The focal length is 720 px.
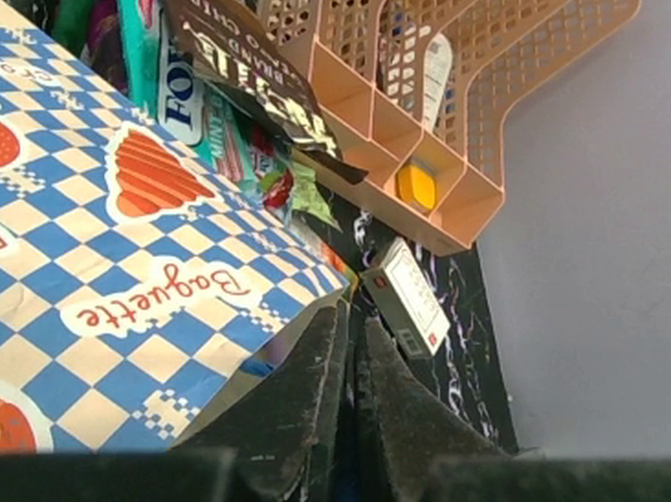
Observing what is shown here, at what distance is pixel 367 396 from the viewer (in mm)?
97

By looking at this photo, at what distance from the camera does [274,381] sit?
0.332 feet

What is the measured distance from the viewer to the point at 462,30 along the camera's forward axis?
33.59 inches

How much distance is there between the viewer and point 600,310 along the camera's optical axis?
869mm

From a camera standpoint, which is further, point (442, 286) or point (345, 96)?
point (442, 286)

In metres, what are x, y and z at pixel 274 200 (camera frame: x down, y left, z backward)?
(-0.036, 0.043, -0.506)

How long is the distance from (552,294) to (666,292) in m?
0.141

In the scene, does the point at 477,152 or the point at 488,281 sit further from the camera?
the point at 488,281

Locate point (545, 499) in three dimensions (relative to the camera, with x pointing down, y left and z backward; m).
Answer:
(0.011, -0.009, -0.032)

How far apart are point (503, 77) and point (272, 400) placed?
836mm

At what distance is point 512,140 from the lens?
960 mm

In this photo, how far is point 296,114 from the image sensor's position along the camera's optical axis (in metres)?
0.519

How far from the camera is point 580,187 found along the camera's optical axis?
0.893 m

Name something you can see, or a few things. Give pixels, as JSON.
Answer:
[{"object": "paper bag", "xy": [8, 229]}]

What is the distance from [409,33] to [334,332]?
0.726 meters

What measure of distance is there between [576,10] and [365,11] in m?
0.264

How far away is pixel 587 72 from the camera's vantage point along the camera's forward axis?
0.897 metres
